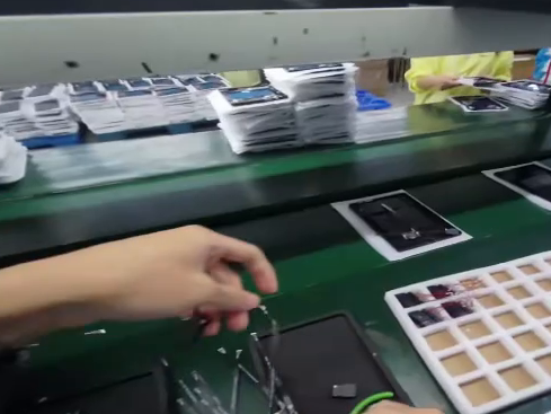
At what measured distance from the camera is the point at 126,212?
1165 millimetres

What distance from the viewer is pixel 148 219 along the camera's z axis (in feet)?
3.883

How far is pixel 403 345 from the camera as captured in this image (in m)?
0.446

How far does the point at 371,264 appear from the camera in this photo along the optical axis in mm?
617

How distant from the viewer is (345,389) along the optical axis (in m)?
0.380

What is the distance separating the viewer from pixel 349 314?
50.1 centimetres

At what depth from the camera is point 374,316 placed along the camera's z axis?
0.502m

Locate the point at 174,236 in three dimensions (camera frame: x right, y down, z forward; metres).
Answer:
(-0.058, 0.026, 0.235)

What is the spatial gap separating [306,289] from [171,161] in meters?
0.811

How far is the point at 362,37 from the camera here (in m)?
0.363

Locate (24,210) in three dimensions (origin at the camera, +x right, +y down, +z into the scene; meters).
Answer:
(-0.618, 0.033, 1.135)

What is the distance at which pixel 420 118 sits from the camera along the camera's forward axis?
1673 millimetres

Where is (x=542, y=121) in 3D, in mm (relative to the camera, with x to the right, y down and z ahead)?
(1156, -514, 1415)

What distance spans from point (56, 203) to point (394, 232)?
2.961 feet
